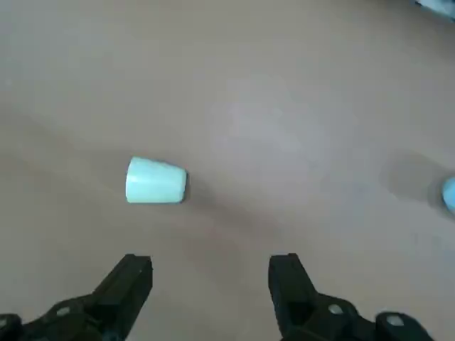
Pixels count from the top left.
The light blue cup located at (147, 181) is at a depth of 16.7 in.
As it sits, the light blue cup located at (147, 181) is 2.7 in tall.
